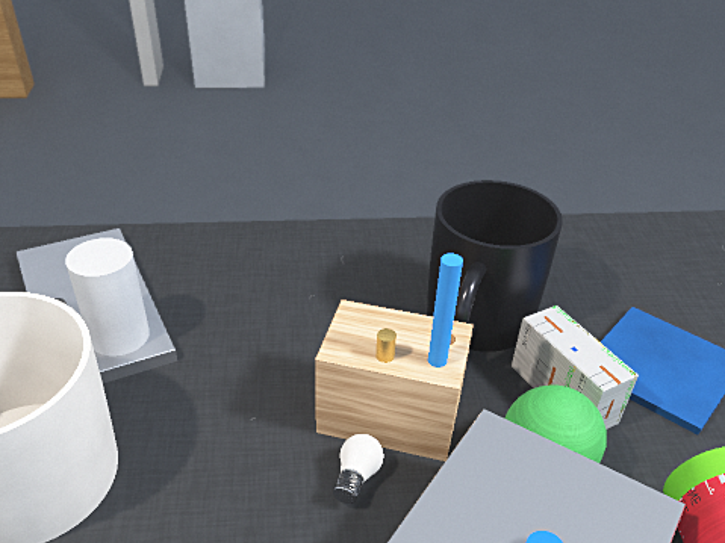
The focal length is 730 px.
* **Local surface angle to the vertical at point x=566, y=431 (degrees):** 54
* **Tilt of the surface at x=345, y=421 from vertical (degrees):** 0
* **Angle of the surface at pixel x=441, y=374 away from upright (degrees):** 88
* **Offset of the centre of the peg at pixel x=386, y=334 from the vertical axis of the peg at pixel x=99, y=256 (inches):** 7
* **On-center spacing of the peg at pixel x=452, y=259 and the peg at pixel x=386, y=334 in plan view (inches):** 1
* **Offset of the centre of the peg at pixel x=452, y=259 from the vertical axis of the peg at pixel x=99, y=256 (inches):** 8
